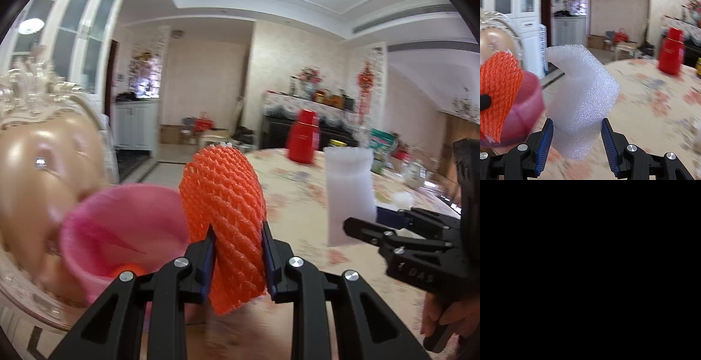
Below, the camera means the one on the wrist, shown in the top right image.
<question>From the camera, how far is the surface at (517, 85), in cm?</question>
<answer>16.5 cm</answer>
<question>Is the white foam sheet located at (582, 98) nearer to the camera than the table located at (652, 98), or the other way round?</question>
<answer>the white foam sheet</answer>
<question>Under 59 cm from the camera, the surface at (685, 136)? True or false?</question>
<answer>true</answer>
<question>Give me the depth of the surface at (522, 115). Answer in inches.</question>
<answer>10.4 in</answer>
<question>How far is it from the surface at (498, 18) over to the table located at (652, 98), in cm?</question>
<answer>70.0 cm</answer>
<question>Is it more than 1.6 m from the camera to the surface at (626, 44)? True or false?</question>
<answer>true</answer>
